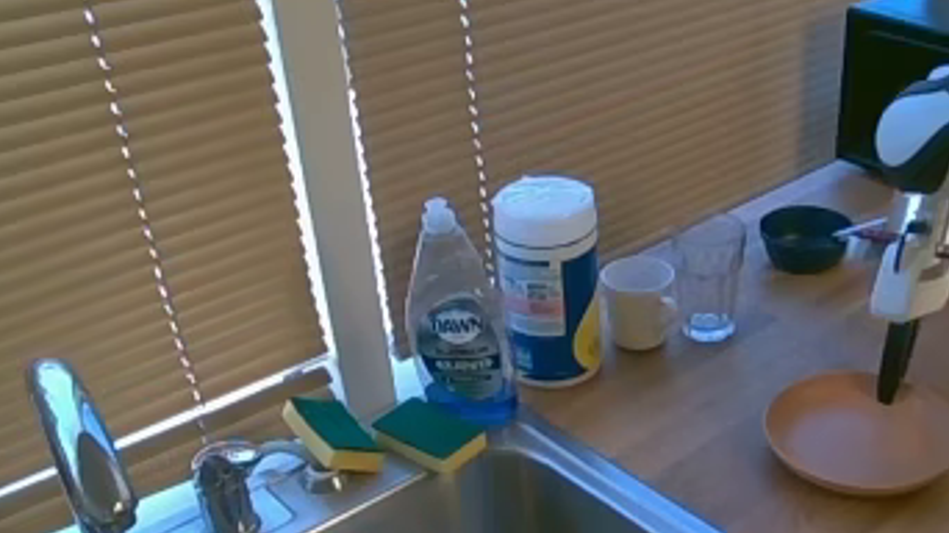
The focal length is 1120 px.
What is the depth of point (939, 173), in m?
0.99
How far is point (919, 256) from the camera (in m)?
1.08
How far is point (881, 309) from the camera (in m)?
1.08
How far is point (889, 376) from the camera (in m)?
1.17
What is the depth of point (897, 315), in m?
1.08
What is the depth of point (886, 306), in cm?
107.7
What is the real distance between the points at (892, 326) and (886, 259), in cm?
9.9
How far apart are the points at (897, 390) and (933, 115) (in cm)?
32.3
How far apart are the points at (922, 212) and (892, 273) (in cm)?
8.1
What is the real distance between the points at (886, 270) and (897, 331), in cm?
9.8
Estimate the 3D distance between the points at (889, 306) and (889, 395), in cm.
13.5
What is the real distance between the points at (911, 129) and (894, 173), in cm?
4.4
